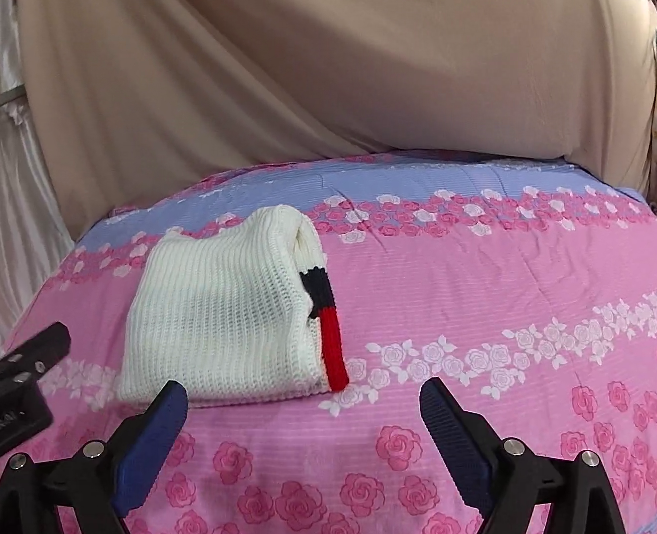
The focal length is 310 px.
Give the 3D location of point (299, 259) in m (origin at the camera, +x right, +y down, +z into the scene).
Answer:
(-0.029, -0.007, 0.305)

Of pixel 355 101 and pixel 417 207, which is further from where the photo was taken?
pixel 355 101

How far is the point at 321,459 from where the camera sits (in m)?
0.21

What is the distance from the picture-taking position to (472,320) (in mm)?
296

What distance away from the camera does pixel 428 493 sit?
0.577 ft

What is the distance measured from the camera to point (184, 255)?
33.4cm

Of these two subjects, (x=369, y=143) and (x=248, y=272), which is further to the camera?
(x=369, y=143)

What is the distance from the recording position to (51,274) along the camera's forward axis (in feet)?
1.64

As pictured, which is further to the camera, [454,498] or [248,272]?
[248,272]

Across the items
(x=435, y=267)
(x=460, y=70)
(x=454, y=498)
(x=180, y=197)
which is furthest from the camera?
(x=180, y=197)

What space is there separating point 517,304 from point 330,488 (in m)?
0.27

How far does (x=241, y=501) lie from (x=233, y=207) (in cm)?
48.5

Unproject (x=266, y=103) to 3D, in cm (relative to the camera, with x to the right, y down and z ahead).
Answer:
(-12.0, -34.4, 57.1)

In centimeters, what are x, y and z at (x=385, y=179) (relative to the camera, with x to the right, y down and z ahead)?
(10.7, -16.5, 56.0)

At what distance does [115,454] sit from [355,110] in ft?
2.13

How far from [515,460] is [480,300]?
0.28 meters

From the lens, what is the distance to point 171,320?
10.32 inches

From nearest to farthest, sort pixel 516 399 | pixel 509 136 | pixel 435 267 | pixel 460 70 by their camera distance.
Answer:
pixel 516 399
pixel 435 267
pixel 460 70
pixel 509 136

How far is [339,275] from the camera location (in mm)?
371

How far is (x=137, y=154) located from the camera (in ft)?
2.02

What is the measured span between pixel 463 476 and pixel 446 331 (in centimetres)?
23.3

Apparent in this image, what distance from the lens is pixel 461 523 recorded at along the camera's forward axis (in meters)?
0.15

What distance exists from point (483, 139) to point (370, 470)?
2.109 feet
